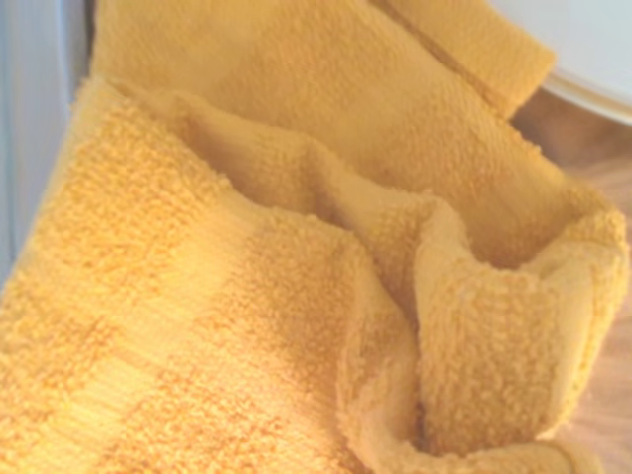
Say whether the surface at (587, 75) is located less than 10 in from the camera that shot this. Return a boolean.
True
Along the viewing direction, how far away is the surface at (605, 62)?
Approximately 7.4 in
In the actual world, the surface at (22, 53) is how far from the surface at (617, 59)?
Approximately 7.6 in
